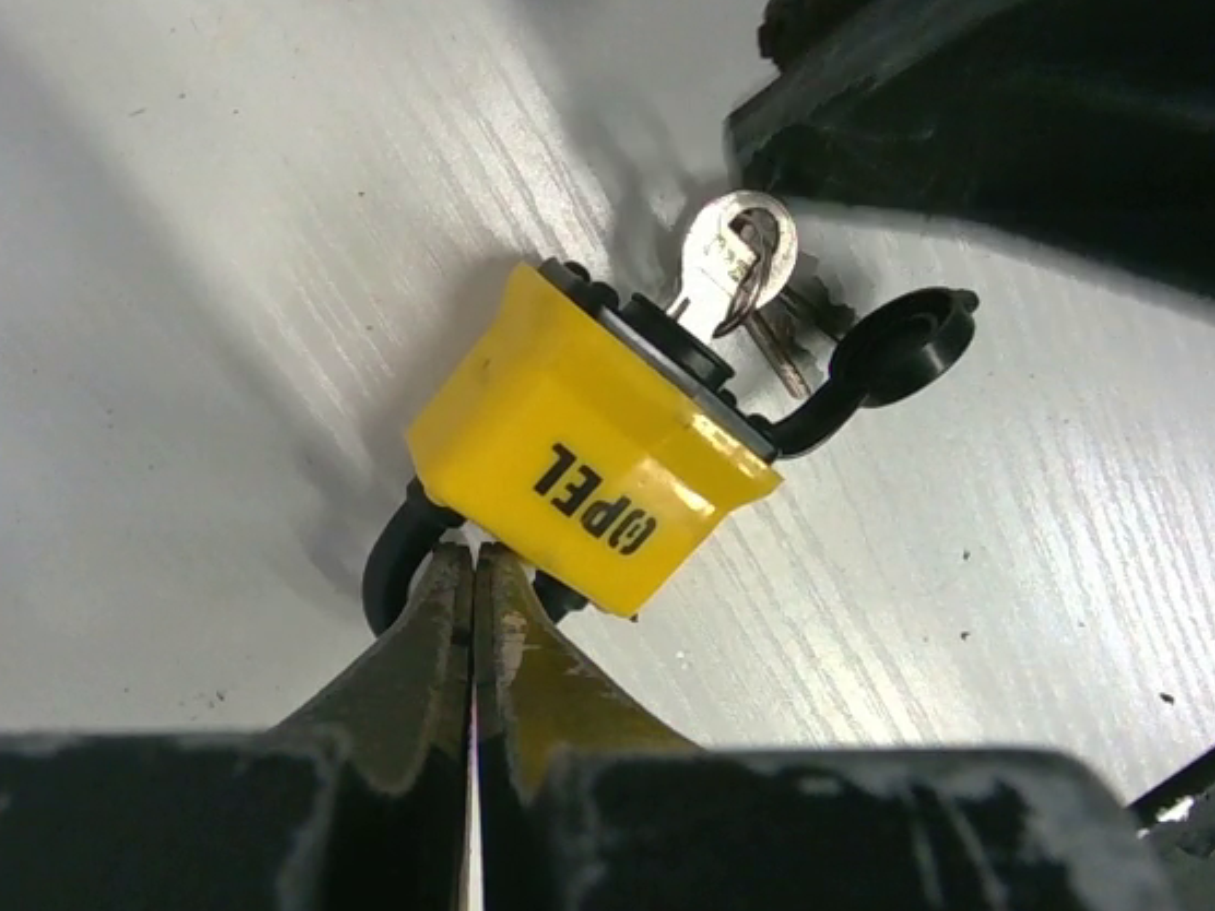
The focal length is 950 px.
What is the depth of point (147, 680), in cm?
15.7
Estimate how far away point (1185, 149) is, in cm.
8.5
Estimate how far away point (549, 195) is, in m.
0.149
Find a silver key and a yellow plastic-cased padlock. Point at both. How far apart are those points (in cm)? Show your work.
Silver key: at (741, 232), depth ≈ 14.6 cm
Yellow plastic-cased padlock: at (573, 453), depth ≈ 13.0 cm
Offset across the image ≈ 4.4 cm
Depth offset = 14.6 − 13.0 = 1.6 cm
Distance = √(offset across the image² + depth offset²) = √(4.4² + 1.6²) = 4.7 cm
